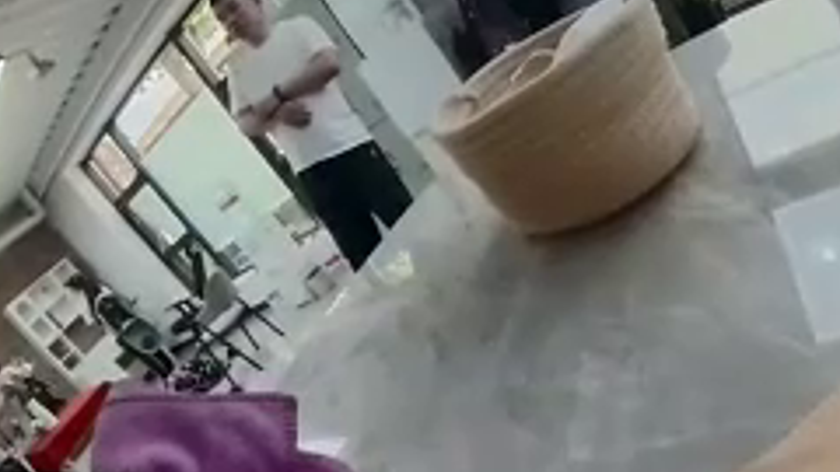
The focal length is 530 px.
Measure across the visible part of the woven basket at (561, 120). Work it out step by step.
True size ~ 13.8 cm
Edge pixels: (469, 179), (677, 71)
Size in the image = sqrt((677 - 469)**2 + (179 - 71)**2) = 234 px
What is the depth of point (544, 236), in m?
0.337
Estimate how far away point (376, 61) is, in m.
2.882
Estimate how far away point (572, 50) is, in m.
0.257
